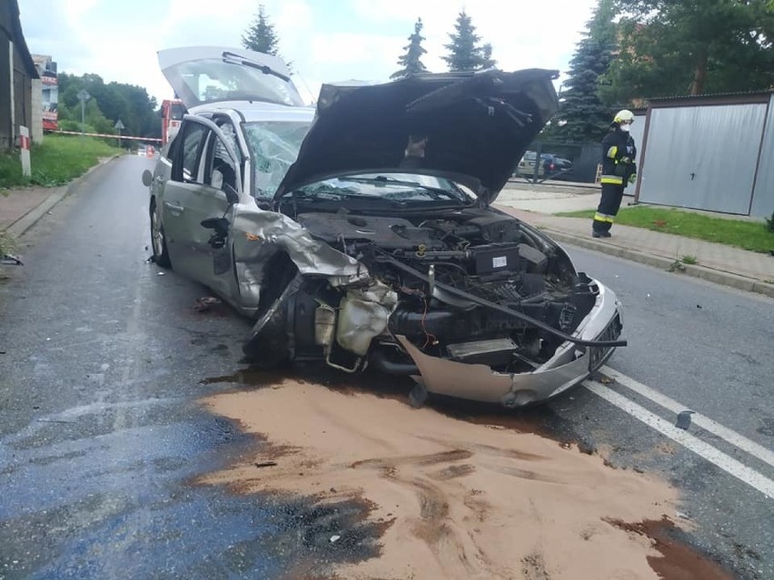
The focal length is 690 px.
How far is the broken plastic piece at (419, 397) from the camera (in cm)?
421.1
